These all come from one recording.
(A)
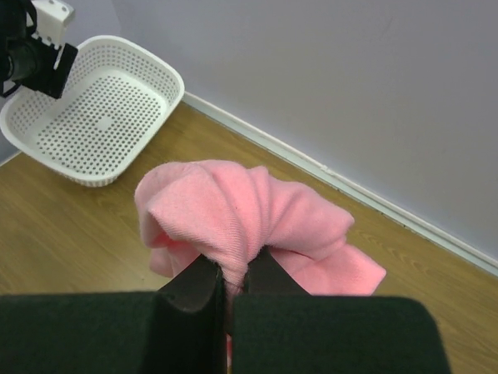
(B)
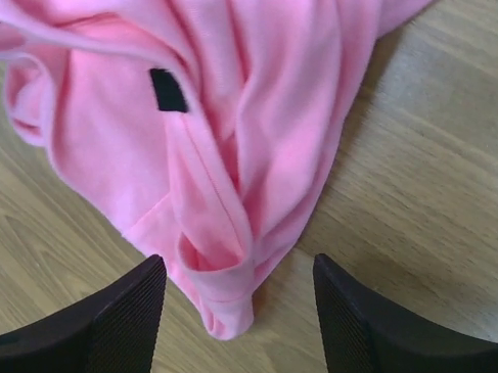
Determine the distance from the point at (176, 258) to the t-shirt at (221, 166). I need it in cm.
I get 6.8 centimeters.

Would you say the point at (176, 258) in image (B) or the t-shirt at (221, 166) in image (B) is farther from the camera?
The point at (176, 258) in image (B) is more distant.

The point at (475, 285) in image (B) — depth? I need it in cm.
Approximately 14.8 centimeters.

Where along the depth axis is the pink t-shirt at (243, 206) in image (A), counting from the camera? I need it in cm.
Maybe 11.4 centimeters.

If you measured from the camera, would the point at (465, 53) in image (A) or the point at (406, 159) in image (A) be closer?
The point at (465, 53) in image (A) is nearer.

